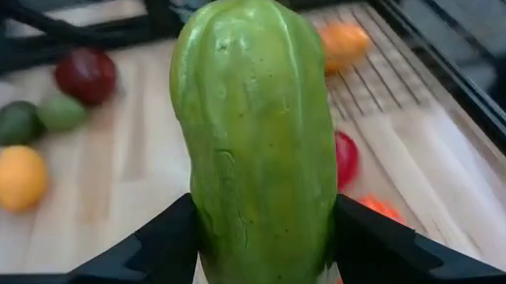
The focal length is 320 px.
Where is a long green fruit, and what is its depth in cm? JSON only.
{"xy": [257, 130], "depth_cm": 7.8}
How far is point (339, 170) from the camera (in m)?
0.307
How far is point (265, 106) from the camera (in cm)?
7.7
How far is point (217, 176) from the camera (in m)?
0.084
